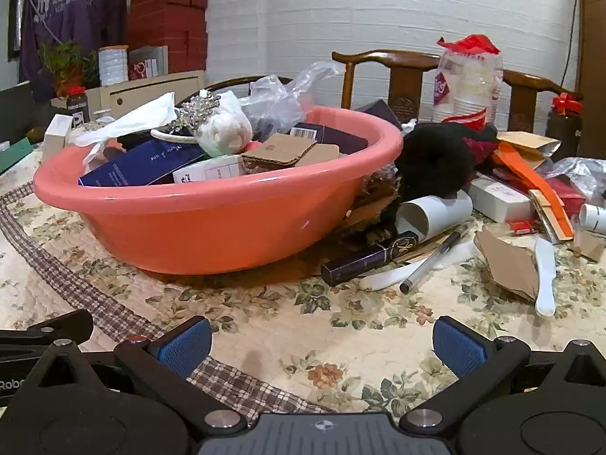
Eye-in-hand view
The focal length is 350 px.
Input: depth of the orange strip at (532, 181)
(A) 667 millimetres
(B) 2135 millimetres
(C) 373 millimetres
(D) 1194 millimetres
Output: (C)
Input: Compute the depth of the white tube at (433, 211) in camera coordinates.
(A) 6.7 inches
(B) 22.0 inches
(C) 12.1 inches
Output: (C)
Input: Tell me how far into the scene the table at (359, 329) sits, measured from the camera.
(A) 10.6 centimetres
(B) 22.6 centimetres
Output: (B)
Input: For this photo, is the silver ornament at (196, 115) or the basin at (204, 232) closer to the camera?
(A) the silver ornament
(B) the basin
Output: (B)
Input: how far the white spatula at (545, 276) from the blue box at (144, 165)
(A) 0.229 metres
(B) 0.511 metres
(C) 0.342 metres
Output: (C)
